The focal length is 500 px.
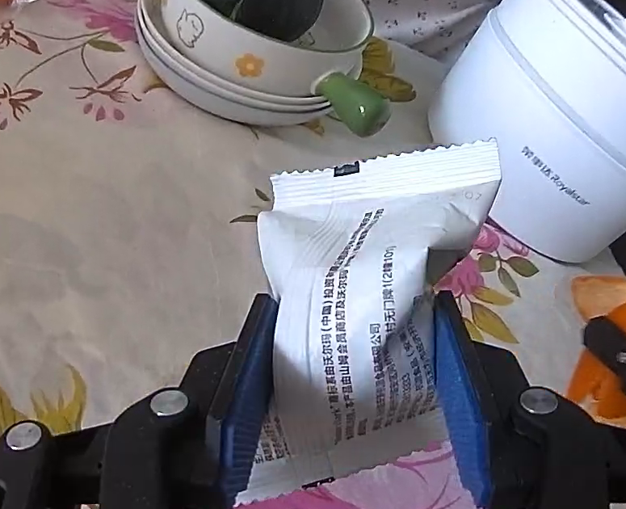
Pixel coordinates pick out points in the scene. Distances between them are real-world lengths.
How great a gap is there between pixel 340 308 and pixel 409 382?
0.086 ft

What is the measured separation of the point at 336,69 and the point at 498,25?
0.143m

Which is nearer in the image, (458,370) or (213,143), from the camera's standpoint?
(458,370)

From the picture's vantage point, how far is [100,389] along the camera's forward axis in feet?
0.664

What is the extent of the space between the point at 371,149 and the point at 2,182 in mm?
263

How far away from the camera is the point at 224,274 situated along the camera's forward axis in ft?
0.865

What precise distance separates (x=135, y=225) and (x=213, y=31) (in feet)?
0.399

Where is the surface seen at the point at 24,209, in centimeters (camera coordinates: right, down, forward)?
(-15.2, -1.9, 23.0)

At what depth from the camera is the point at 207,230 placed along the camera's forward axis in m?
0.274

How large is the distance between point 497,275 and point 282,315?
27.8cm

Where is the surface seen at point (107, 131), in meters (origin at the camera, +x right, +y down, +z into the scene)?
(-0.128, -0.072, 0.281)

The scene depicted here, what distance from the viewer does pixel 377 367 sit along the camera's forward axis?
0.113 metres

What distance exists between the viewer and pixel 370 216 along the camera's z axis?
12.9cm

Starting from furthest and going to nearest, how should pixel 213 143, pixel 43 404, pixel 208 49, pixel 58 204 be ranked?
1. pixel 213 143
2. pixel 208 49
3. pixel 58 204
4. pixel 43 404

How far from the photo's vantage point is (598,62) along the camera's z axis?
264 mm

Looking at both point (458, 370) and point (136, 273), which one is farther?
point (136, 273)

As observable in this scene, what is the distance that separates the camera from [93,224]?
0.805 feet

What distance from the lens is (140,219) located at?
26.0cm

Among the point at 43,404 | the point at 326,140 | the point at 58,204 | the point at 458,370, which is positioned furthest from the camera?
the point at 326,140

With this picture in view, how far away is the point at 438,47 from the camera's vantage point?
1.702 ft

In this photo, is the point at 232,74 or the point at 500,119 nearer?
the point at 232,74

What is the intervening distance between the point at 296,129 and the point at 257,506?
25.2 centimetres

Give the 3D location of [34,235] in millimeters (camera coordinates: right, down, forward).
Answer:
(-142, -5, 226)
